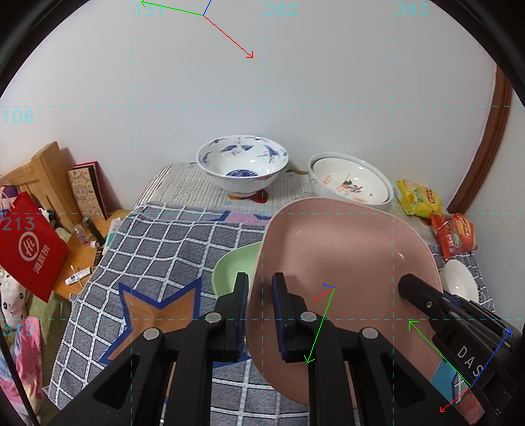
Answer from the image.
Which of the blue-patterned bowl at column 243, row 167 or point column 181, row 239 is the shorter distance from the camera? Point column 181, row 239.
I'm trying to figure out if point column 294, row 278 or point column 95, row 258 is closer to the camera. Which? Point column 294, row 278.
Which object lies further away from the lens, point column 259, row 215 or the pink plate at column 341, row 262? Point column 259, row 215.
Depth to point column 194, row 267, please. About 28.0 cm.
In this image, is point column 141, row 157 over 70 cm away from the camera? No.
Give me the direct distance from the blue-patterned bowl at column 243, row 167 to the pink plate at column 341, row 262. About 36.4 cm.
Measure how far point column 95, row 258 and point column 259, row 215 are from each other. About 51.6 cm.
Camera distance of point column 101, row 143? About 44.4 cm.
